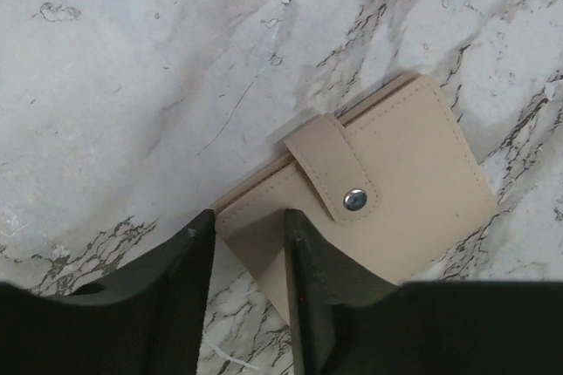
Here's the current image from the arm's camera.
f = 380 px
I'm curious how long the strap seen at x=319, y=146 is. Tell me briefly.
around 4 centimeters

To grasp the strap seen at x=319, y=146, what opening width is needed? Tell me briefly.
2 centimeters

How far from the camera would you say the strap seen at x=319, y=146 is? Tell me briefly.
Roughly 14 centimeters from the viewpoint.

